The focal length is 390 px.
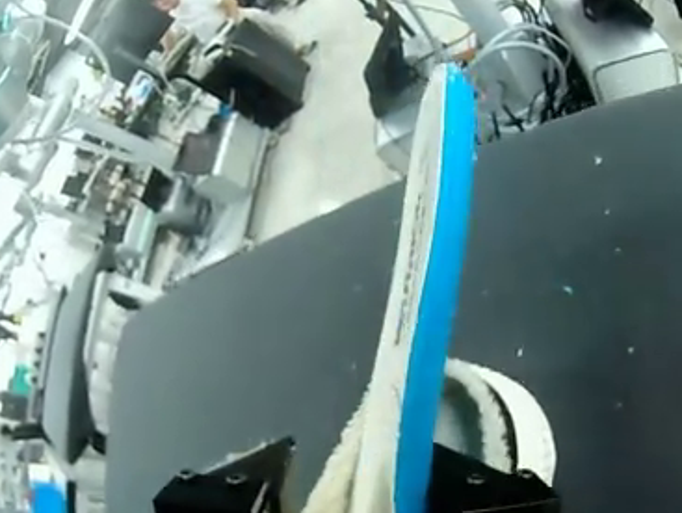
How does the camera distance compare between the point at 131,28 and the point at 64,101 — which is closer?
the point at 64,101

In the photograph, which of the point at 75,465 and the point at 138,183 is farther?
the point at 138,183

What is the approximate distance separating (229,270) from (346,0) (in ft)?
9.065

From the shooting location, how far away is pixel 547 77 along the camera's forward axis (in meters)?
0.804

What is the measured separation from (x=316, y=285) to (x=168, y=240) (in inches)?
111.07

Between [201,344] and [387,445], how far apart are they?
0.321 metres

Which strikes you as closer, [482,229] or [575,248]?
[575,248]

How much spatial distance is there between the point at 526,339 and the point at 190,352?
12.70 inches

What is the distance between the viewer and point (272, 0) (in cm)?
317.3

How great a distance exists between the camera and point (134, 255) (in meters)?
2.912

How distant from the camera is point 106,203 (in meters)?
3.321

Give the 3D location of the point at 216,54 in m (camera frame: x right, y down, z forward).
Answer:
(-0.649, -1.071, 1.798)

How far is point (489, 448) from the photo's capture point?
0.337 feet

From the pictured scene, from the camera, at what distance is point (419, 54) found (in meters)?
1.007

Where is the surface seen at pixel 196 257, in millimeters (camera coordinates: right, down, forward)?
(-825, -9, 2140)

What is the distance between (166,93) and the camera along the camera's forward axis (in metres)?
1.903

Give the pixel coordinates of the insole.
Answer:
(422, 277)

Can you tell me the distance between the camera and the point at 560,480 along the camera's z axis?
120mm
